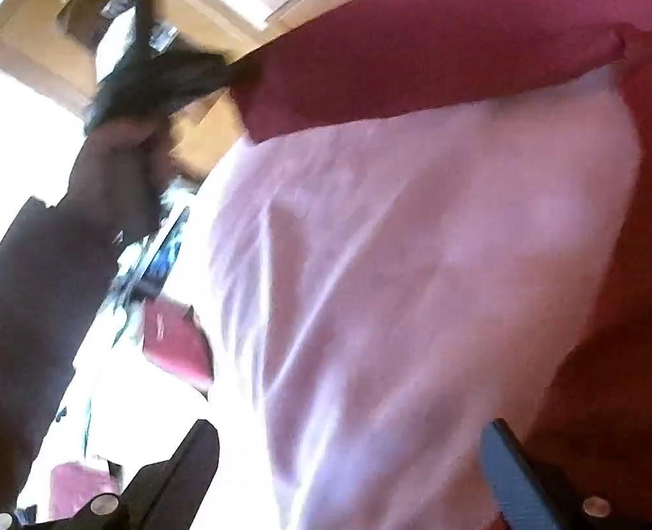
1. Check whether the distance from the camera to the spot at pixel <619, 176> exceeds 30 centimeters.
No
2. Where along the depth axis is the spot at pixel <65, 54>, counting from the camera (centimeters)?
Approximately 200.7 centimeters
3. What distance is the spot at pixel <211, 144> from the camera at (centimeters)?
Approximately 210.9 centimeters
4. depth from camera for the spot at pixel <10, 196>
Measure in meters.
Approximately 2.074 meters
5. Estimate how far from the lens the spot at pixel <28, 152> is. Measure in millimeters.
Approximately 2053 millimeters
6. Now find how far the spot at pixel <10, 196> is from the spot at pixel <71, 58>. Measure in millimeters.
Approximately 976 millimeters
